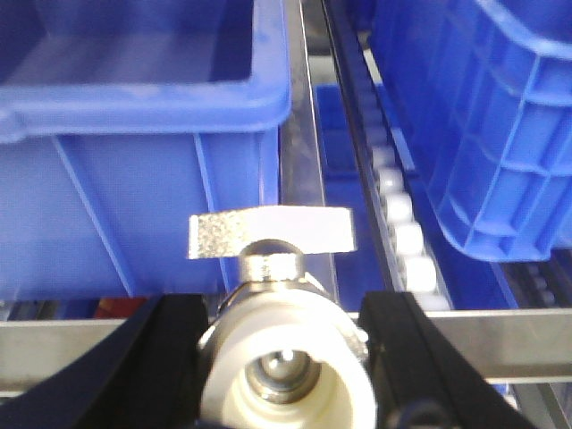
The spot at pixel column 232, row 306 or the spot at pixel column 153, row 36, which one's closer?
the spot at pixel column 232, row 306
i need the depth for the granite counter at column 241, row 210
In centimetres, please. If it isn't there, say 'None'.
None
